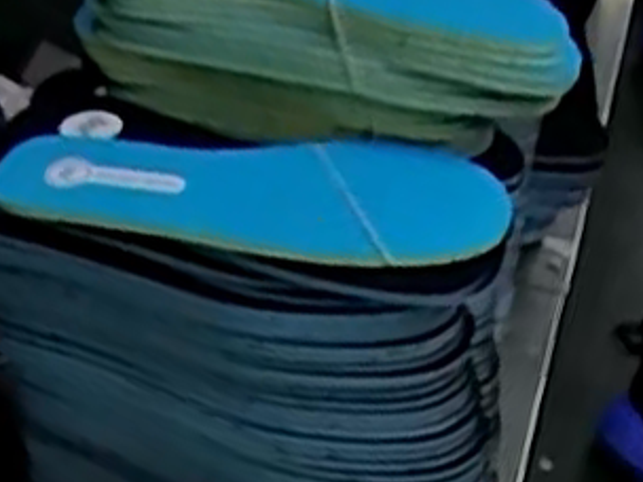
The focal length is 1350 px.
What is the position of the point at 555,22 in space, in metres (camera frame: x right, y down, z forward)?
(0.094, -0.088, 0.550)

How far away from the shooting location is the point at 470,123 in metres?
0.595

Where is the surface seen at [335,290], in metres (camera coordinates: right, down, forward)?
(0.005, 0.019, 0.525)

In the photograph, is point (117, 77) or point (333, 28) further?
point (117, 77)

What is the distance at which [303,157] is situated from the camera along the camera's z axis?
0.559m

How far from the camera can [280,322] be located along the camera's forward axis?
53.8cm

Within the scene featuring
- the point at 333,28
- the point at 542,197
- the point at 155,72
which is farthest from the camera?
the point at 542,197

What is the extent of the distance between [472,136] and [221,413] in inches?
6.37

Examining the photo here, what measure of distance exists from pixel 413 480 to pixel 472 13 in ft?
0.657

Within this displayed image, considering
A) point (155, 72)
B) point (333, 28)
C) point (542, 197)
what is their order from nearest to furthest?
point (333, 28)
point (155, 72)
point (542, 197)

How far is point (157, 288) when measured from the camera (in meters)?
0.549

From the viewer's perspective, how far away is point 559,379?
2.488 ft

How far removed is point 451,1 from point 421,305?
130 millimetres

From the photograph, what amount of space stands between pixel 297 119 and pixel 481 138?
8.3 centimetres

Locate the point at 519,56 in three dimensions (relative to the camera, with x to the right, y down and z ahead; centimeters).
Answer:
(7.6, -7.1, 52.0)

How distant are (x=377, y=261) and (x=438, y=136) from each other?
8.4 centimetres

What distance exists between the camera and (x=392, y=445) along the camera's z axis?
570 mm

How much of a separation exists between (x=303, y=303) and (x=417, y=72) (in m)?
0.103

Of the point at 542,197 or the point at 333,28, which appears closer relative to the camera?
the point at 333,28

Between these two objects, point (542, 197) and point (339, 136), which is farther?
point (542, 197)

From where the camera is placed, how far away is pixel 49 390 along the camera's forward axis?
628mm

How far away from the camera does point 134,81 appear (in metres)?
0.608

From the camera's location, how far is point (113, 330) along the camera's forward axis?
0.583 metres
